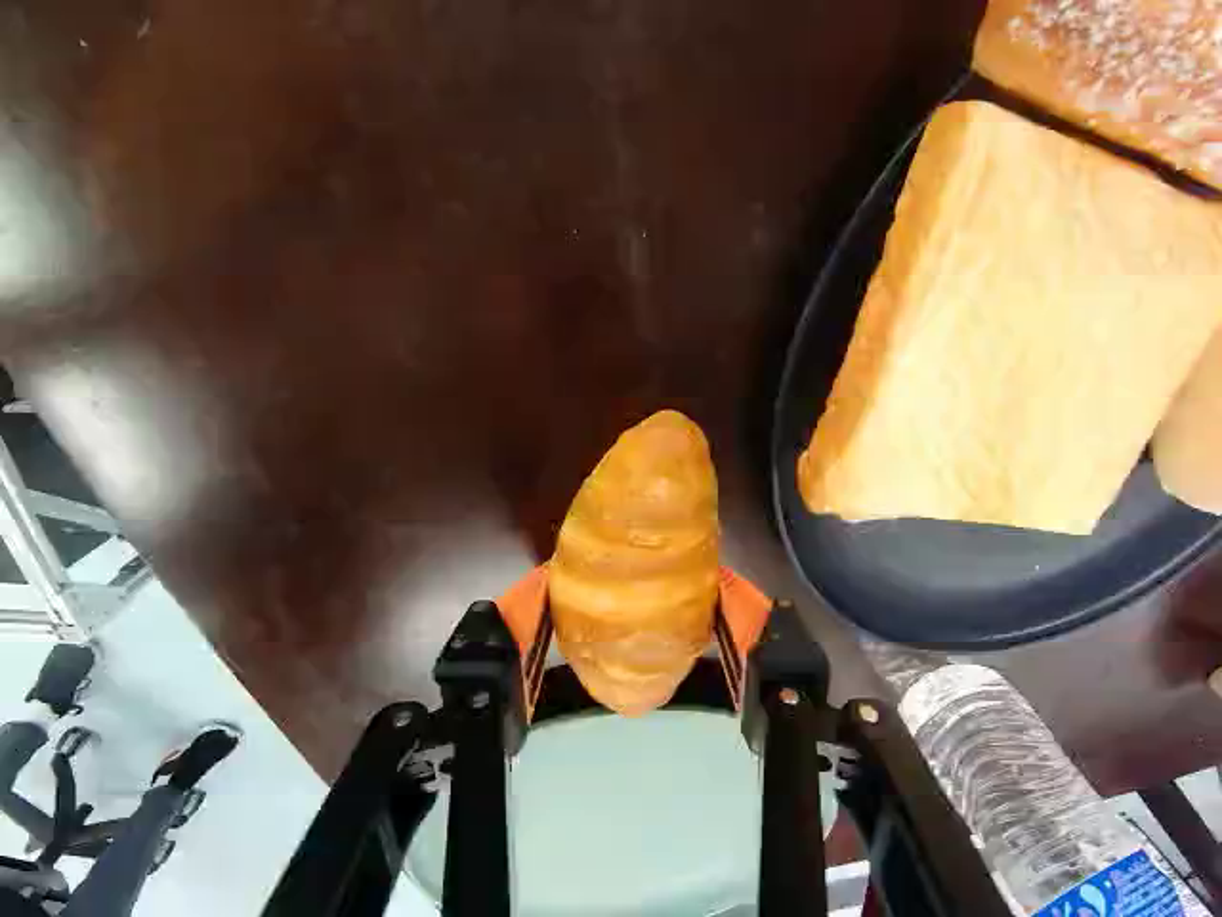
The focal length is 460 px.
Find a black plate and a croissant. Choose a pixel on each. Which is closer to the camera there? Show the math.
Black plate: at (930, 583), depth ≈ 21.1 cm
Croissant: at (634, 562), depth ≈ 15.5 cm
Depths: 15.5 < 21.1
Answer: croissant
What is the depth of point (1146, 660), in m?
0.27
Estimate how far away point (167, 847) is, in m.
1.59
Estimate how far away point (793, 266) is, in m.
0.14
